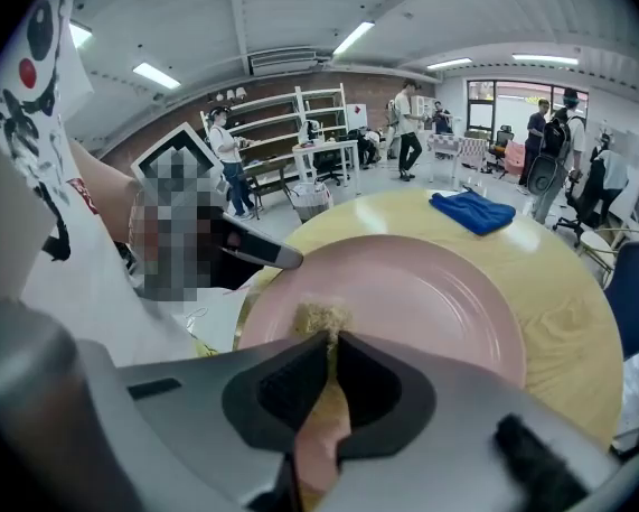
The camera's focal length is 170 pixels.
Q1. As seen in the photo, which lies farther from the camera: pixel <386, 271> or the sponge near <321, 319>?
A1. Pixel <386, 271>.

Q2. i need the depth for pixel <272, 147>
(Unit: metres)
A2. 3.30 m.

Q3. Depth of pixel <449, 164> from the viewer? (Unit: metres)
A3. 2.97 m.

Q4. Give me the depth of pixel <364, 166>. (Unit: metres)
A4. 3.51 m.

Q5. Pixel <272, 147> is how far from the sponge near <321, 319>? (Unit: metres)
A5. 4.15 m.

